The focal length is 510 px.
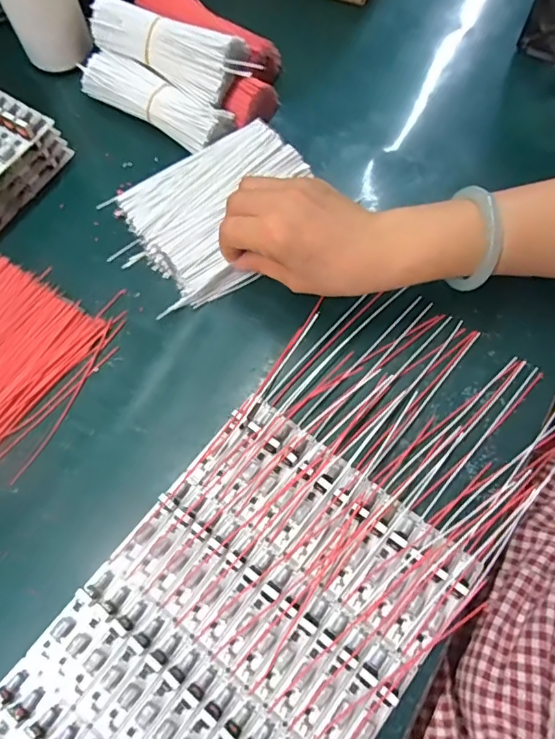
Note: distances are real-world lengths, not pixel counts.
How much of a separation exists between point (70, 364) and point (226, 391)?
12.2 cm

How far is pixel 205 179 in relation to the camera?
42.5 centimetres

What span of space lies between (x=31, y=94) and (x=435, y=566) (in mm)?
555

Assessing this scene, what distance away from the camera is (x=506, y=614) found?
36.5 centimetres

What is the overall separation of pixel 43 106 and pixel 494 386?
1.592 feet

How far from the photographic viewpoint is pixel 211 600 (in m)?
0.319

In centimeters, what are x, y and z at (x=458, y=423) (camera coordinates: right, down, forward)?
(12.9, 3.9, 36.0)

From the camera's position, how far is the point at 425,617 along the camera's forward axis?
1.017 ft

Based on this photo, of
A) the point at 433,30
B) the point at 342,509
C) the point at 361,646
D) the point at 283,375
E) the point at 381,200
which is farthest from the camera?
the point at 433,30

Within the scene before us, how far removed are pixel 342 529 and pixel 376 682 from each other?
0.090 metres

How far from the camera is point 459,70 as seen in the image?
18.99 inches

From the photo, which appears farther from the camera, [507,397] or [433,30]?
[433,30]

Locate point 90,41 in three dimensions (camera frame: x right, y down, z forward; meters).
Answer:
(-0.172, -0.301, 0.480)

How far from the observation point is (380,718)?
0.290 m

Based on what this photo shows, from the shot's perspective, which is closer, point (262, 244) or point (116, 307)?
point (262, 244)

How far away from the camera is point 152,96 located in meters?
0.451

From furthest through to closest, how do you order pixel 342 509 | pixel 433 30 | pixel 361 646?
pixel 433 30
pixel 342 509
pixel 361 646

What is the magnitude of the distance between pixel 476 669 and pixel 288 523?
0.569ft

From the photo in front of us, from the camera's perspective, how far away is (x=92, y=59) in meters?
0.464

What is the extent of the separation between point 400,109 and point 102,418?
1.242 ft

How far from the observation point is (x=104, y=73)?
458mm

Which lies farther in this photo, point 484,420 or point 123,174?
point 123,174

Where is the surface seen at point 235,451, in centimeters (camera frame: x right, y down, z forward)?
(-3.0, 5.8, 35.6)
